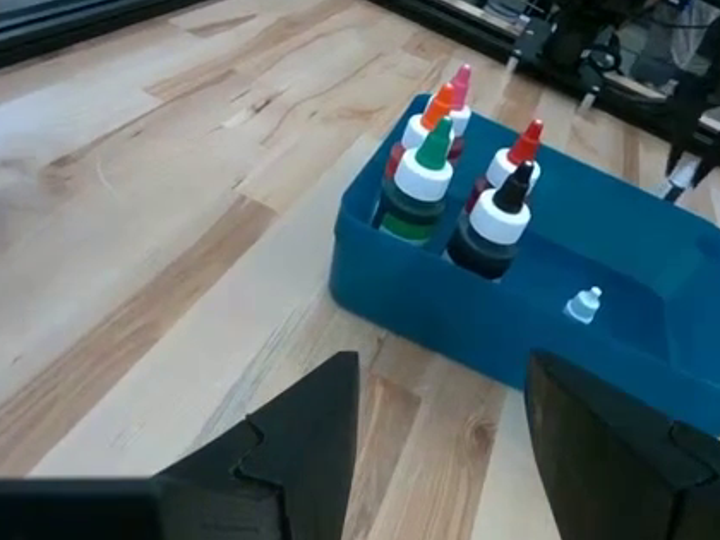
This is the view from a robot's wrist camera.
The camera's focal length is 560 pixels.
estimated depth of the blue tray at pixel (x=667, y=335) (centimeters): 39.6
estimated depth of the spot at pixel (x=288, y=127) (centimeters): 45.7
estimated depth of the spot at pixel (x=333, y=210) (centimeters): 39.4
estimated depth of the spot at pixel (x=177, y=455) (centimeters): 24.3
